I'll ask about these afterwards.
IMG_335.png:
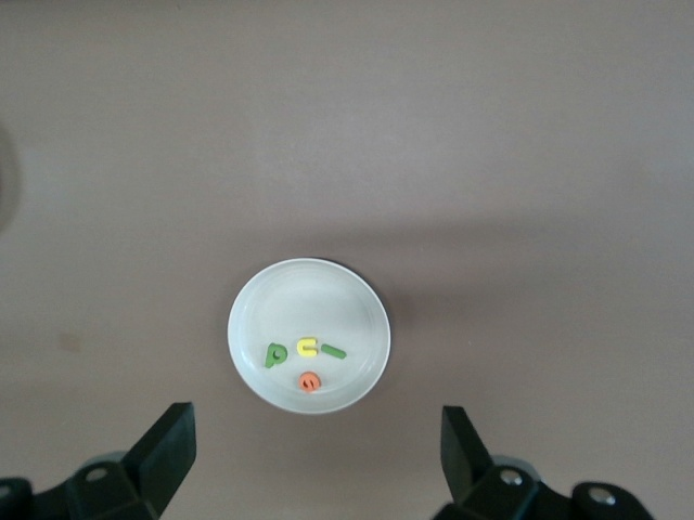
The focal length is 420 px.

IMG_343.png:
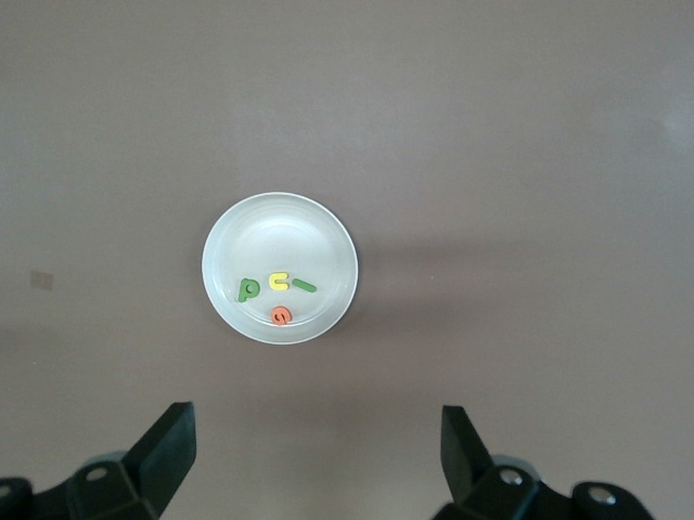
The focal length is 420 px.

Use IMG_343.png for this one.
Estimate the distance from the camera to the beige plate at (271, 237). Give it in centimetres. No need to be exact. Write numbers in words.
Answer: fifty-five centimetres
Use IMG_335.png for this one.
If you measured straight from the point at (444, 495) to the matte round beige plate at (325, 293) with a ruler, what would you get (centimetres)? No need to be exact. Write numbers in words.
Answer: thirty-two centimetres
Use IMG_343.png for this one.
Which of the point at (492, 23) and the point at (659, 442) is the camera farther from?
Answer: the point at (659, 442)
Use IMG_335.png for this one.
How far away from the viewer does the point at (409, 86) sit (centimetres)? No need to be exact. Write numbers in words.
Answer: forty-seven centimetres
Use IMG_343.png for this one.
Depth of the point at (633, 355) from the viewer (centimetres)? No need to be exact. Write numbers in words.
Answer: fifty-eight centimetres
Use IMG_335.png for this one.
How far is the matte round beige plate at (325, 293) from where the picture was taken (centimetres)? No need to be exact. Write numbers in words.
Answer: fifty-two centimetres
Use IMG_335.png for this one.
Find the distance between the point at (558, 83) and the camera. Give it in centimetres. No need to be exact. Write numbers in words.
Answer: forty-six centimetres
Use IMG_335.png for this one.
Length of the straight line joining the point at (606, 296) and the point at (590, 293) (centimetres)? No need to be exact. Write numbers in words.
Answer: two centimetres
